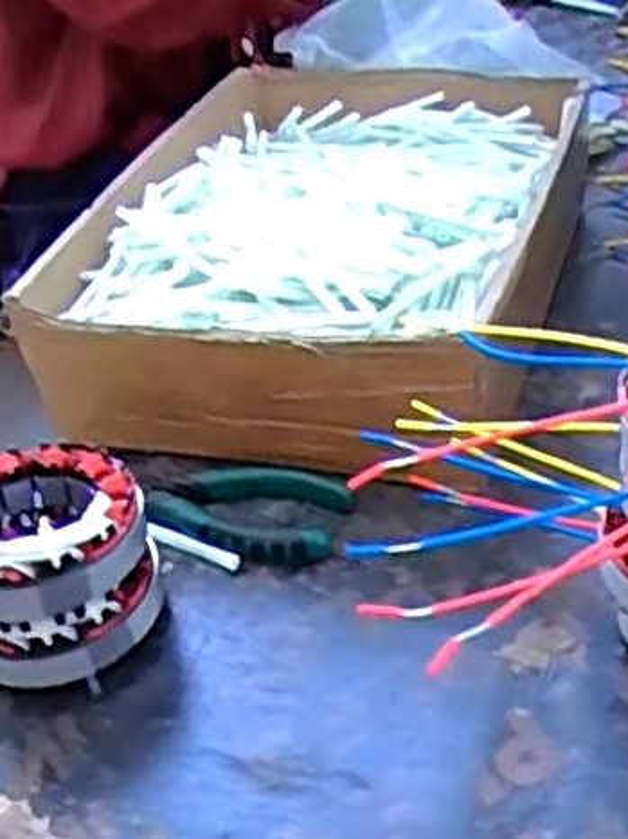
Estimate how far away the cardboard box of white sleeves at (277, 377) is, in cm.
65.1
